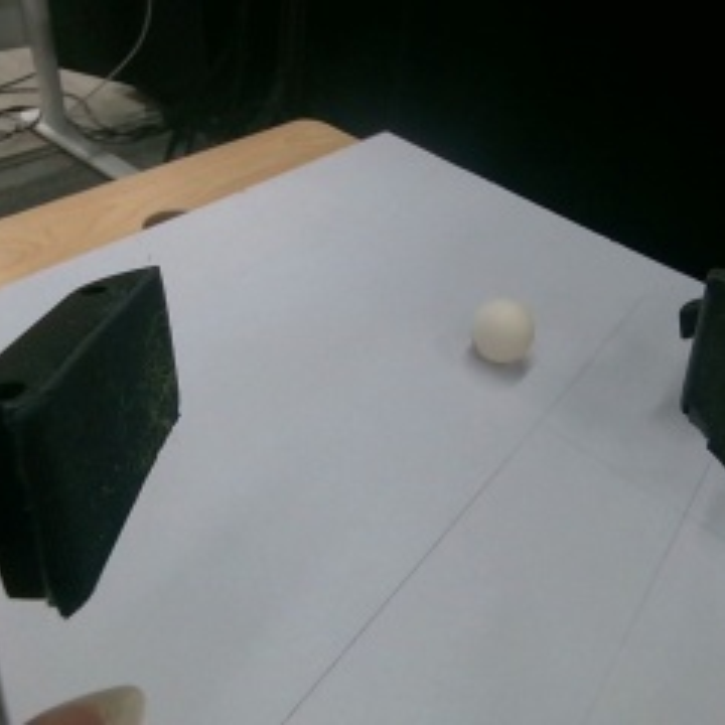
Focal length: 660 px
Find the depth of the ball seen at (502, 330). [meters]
0.395 m
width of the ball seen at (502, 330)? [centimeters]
3.7 cm
